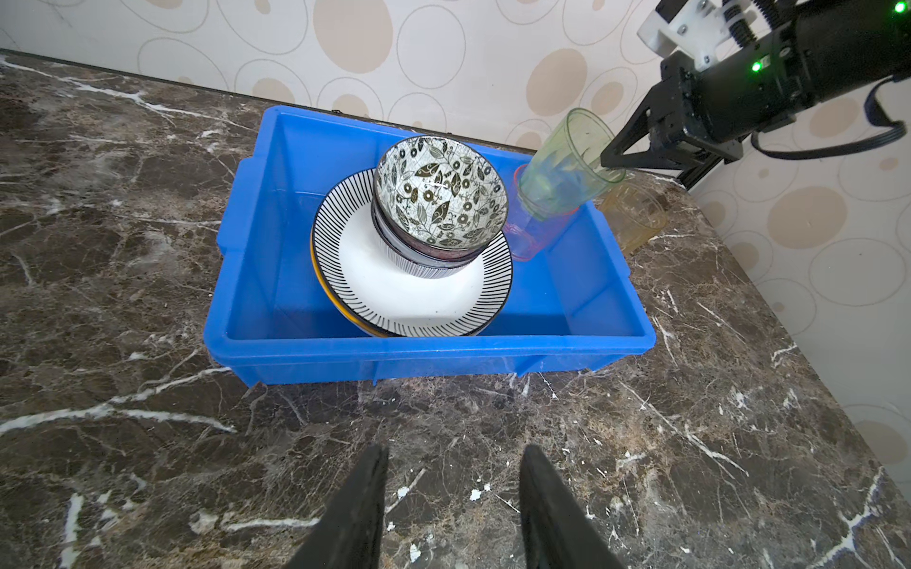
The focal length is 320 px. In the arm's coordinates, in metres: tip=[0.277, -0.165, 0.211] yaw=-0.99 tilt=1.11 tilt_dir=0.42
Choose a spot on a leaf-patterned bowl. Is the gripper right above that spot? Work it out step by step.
Leaf-patterned bowl: pixel (438, 184)
Going straight down, the gripper lands at: (370, 509)
Error right in the picture ≈ 0.021 m
Error up in the picture ≈ 0.248 m
Picture right, in the arm's axes = (cos(yaw), sin(yaw)) = (cos(-0.99), sin(-0.99)) = (0.549, -0.836)
Picture up, in the arm's axes = (-sin(yaw), cos(yaw)) = (0.836, 0.549)
Move = error right × picture right + error up × picture up = 0.021 × (0.549, -0.836) + 0.248 × (0.836, 0.549) = (0.219, 0.119) m
Goal = tip + move = (0.277, -0.165) + (0.219, 0.119) = (0.496, -0.046) m
Length of the move = √(0.219² + 0.119²) = 0.249 m
Lined up (within 0.02 m)? 0.249 ≥ 0.02, so no
